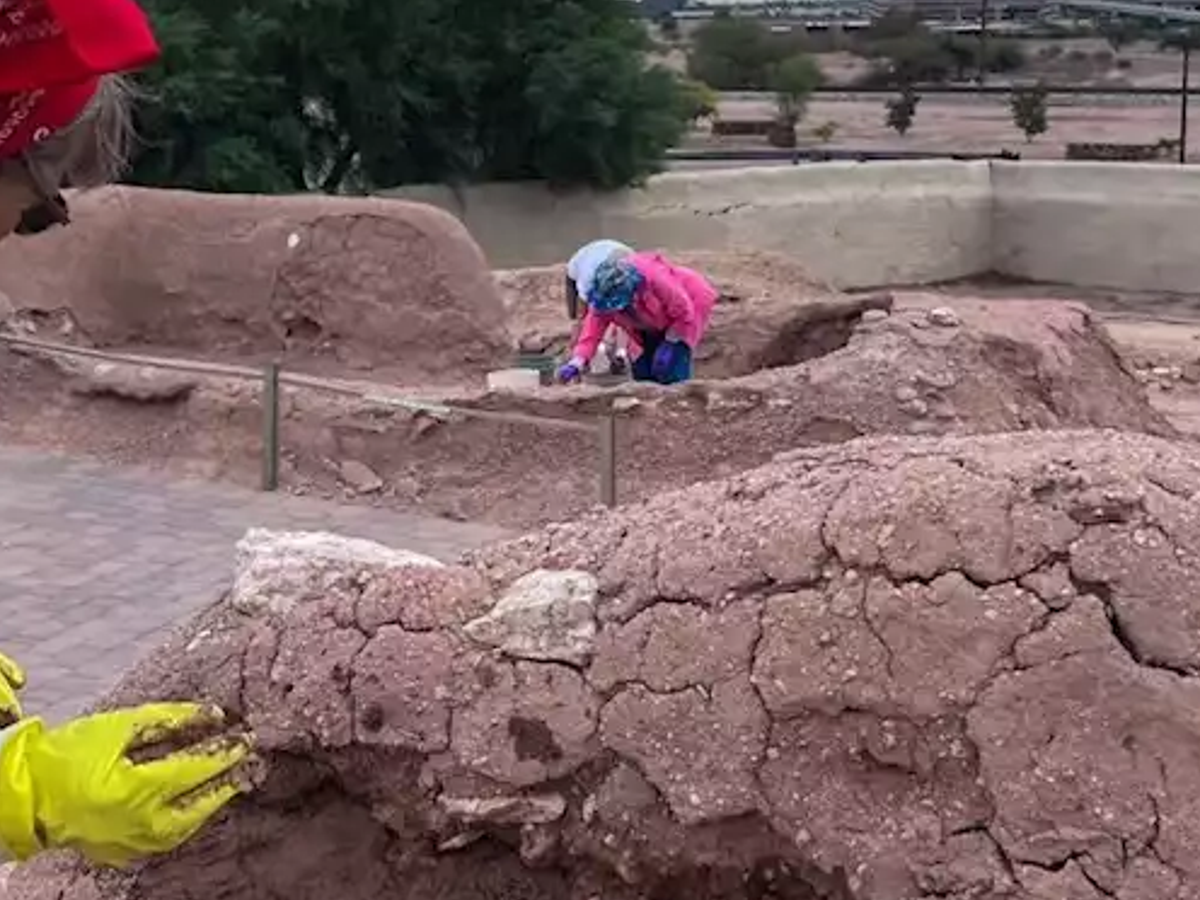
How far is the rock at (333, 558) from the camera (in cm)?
383.4
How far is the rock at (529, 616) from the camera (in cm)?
344.1
